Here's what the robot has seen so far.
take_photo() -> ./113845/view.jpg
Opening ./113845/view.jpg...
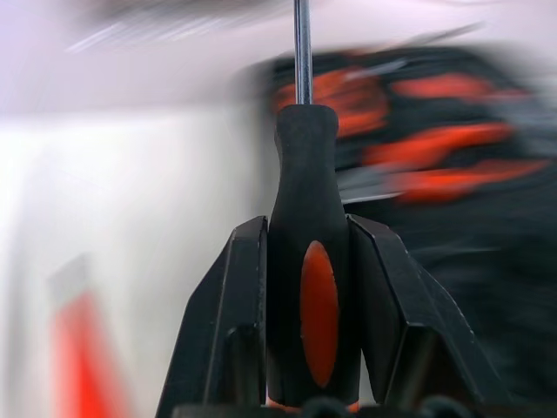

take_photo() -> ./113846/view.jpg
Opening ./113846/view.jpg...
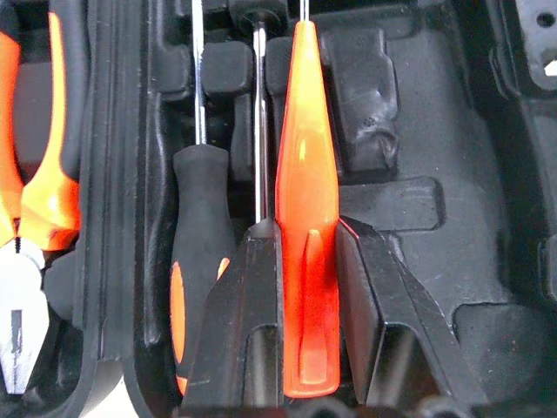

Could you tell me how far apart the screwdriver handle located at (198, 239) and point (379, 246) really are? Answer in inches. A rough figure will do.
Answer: It's about 2 inches.
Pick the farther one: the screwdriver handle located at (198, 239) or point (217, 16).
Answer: It's point (217, 16).
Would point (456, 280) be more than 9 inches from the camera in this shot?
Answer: no
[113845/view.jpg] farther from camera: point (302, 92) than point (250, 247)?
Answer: yes
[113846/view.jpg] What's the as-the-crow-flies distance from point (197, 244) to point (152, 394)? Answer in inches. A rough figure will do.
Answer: About 2 inches, straight-line.
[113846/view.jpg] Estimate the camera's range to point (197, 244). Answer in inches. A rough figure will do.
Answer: I'd say 4 inches.
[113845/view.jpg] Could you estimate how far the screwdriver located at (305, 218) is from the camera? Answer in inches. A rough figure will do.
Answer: 3 inches.
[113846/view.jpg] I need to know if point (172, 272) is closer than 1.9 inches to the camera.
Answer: no
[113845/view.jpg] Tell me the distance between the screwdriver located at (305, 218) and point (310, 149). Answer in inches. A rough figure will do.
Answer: It's about 1 inch.
